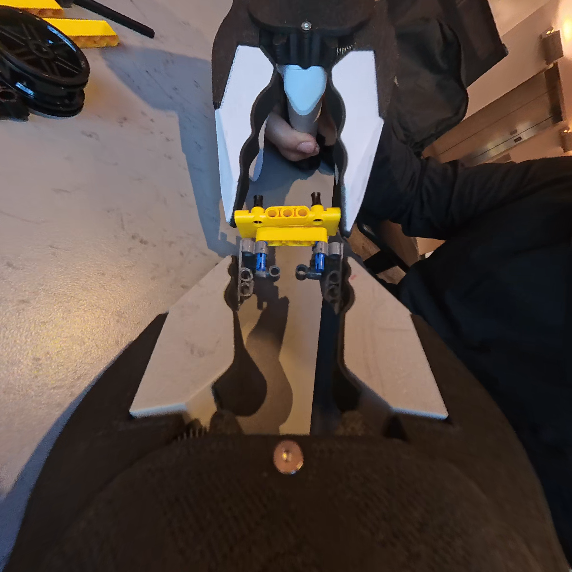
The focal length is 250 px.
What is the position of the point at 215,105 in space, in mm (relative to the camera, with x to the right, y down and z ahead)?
(-38, -100, 138)

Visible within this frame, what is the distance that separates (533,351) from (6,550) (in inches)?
14.33

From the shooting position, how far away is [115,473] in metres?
0.052

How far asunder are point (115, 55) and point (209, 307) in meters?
0.169

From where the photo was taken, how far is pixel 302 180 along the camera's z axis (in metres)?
0.254

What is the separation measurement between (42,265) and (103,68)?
0.398 feet

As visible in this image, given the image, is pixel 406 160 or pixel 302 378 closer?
pixel 302 378

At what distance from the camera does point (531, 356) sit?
0.242 m

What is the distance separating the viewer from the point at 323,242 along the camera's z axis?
13.4 centimetres

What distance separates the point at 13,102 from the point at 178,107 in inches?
3.60

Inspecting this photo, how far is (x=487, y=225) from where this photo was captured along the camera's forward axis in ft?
1.030

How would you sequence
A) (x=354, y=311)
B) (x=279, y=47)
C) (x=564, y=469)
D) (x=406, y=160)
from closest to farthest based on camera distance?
(x=354, y=311) → (x=279, y=47) → (x=564, y=469) → (x=406, y=160)

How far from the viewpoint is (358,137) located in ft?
0.427

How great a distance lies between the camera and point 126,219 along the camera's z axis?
0.407 feet

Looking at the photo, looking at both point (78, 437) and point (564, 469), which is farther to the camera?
point (564, 469)

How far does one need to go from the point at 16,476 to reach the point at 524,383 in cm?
35.3

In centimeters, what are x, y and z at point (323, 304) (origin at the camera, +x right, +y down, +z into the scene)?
(3.4, 1.6, 22.1)

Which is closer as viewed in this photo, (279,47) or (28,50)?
(28,50)

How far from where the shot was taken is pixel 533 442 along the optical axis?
0.224 m

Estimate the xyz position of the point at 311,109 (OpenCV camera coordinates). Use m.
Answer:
(0.018, -0.121, 0.168)

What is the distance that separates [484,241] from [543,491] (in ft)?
0.822

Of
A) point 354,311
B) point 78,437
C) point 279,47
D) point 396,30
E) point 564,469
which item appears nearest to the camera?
point 78,437

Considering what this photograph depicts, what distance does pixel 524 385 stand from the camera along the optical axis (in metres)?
0.239
